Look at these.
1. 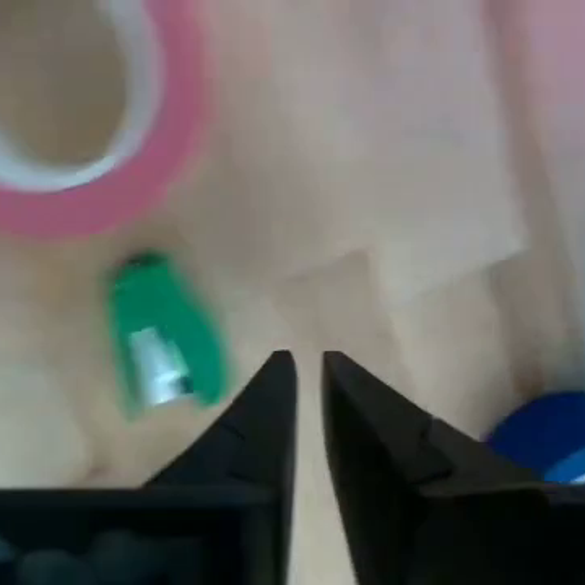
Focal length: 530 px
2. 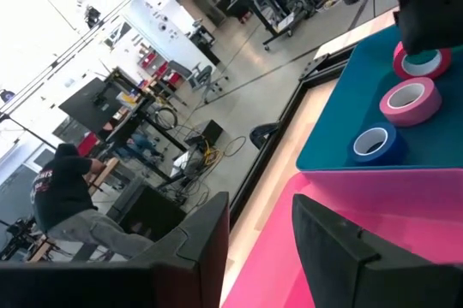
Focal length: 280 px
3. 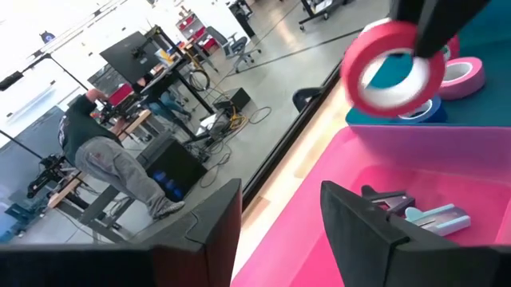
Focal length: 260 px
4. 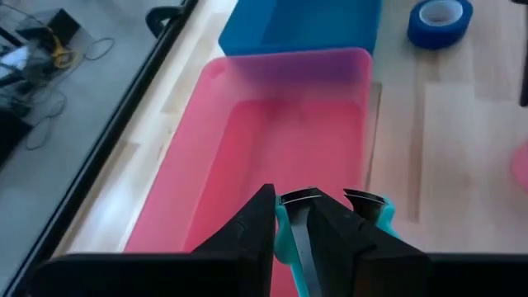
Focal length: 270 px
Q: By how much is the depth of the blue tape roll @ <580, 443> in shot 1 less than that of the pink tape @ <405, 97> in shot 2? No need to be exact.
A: 19 cm.
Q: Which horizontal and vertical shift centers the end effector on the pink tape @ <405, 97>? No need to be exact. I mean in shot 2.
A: Right by 20 cm, up by 1 cm.
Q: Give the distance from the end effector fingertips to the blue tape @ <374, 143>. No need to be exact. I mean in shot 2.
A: 28 cm.
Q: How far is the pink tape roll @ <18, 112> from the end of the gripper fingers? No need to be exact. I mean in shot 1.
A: 9 cm.
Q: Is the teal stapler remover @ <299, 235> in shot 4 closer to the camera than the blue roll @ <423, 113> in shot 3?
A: Yep.
